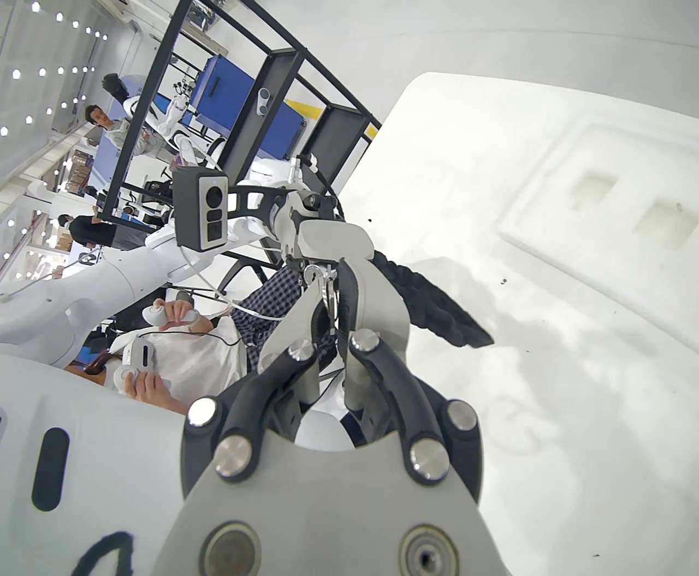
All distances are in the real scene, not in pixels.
**Question:** Based on this photo, what's the distance between the point at [358, 220] and the point at [366, 422]?
**Answer:** Somewhere around 0.59 meters.

**Question:** Based on this photo, what's the distance between the point at [473, 286] and the point at [542, 505]?
**Answer:** Somewhere around 0.31 meters.

**Question:** Based on this photo, what's the distance between the point at [175, 349] and the point at [527, 80]?
**Answer:** Somewhere around 1.71 meters.

**Question:** From the camera's point of view, is the point at [473, 286] or the point at [175, 349] farther away?
**Answer:** The point at [175, 349] is more distant.

**Question:** The point at [358, 220] — depth?
**Answer:** That's 0.65 meters.

**Question:** How do the point at [366, 422] and the point at [542, 505] compare, which is closer to the camera?
**Answer:** The point at [366, 422], I think.

